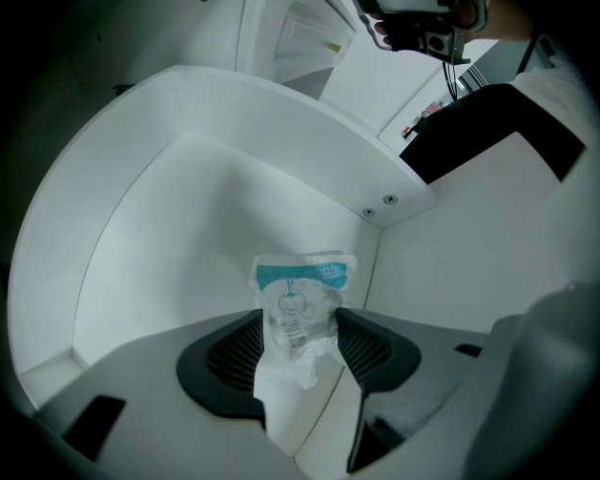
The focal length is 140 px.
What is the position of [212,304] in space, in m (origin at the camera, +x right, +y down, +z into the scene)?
(-0.076, 0.057, 0.109)

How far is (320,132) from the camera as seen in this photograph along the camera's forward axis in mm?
106

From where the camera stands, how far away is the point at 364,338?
0.06 m

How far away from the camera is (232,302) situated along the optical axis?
11.4 cm

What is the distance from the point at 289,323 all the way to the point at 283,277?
0.03 meters

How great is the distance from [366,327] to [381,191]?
127 millimetres

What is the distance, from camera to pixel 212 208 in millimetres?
126

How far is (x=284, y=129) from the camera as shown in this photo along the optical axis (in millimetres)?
111

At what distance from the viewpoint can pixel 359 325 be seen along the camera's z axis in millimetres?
66

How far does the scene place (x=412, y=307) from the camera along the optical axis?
10.2 cm

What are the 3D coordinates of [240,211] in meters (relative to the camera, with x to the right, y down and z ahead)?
(-0.058, -0.028, 0.134)

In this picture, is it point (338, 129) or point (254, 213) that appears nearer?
point (338, 129)

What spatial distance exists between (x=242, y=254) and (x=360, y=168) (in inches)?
5.28

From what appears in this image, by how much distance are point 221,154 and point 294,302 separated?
171 mm

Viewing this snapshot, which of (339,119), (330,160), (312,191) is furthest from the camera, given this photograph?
(312,191)

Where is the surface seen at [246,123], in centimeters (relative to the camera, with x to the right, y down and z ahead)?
(-5.2, -11.2, 11.3)

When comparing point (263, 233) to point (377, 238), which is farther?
point (377, 238)

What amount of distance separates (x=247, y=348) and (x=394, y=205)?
18.0 centimetres

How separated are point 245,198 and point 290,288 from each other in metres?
0.10

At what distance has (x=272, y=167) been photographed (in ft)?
0.50

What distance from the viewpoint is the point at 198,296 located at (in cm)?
10.6

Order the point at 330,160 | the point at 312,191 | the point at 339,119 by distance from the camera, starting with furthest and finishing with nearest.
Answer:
the point at 312,191
the point at 330,160
the point at 339,119

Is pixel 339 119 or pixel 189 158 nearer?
pixel 339 119
